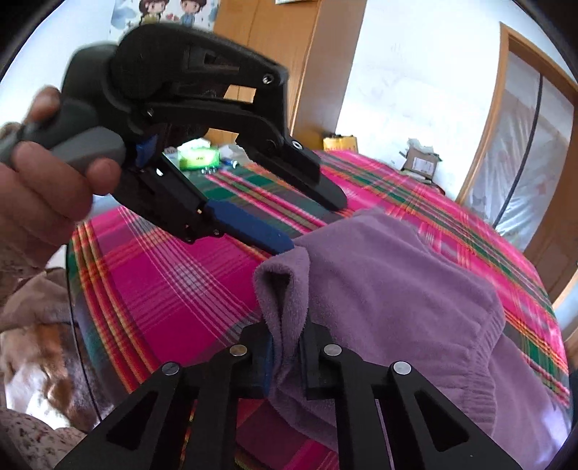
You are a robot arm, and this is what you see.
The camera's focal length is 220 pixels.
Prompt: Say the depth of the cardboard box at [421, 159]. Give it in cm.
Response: 104.6

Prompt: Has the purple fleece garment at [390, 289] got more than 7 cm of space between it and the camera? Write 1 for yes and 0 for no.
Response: 1

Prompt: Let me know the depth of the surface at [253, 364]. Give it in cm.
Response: 7.1

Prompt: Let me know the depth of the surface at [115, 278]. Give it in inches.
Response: 4.9

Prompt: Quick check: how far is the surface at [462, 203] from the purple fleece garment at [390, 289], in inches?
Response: 56.3

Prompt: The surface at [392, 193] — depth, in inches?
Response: 14.2

